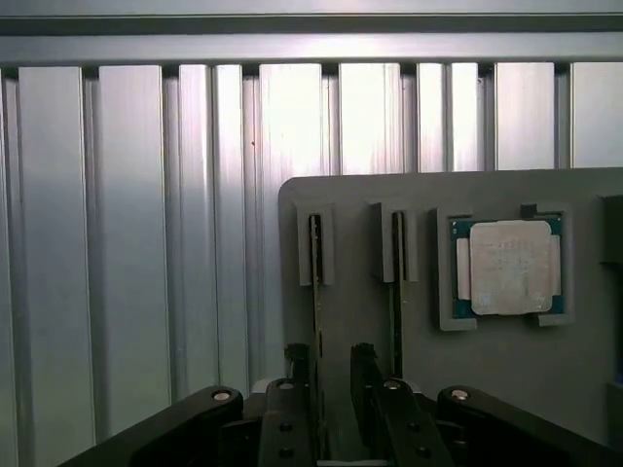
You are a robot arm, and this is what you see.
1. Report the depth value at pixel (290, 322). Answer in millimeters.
188 mm
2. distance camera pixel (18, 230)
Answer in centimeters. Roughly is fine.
19 cm
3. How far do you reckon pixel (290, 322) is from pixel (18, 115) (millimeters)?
171 mm
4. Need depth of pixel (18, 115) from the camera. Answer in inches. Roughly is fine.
7 in
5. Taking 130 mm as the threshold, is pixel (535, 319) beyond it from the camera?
Yes
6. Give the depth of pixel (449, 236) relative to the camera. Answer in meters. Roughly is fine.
0.18 m
